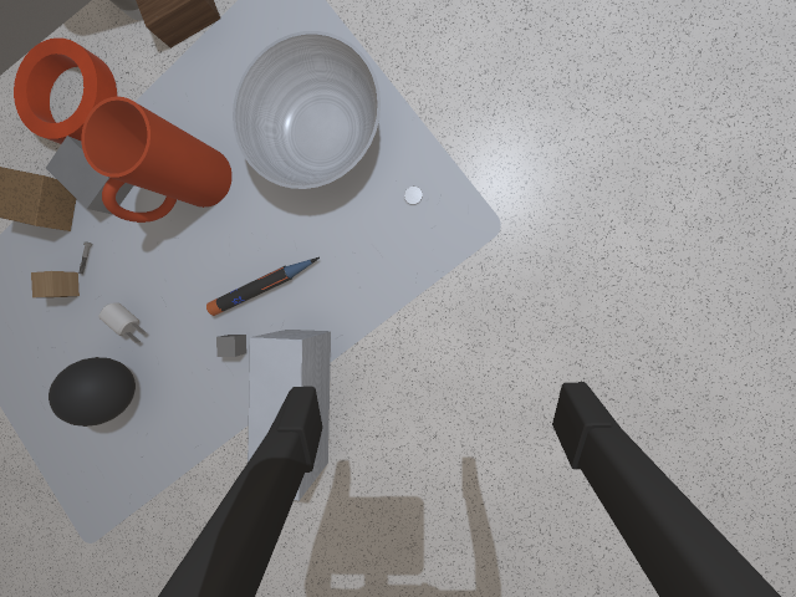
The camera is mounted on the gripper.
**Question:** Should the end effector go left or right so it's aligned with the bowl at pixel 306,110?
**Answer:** left

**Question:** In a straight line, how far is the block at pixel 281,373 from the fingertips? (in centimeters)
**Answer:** around 22.0 cm

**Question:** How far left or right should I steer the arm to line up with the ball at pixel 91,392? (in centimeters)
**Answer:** left by 31.8 cm

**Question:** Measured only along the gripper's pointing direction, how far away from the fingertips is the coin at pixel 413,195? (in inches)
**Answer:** around 10.9 in

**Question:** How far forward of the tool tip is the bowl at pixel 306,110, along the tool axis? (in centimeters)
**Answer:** around 33.3 cm

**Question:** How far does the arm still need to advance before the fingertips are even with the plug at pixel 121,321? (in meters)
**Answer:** around 0.240 m

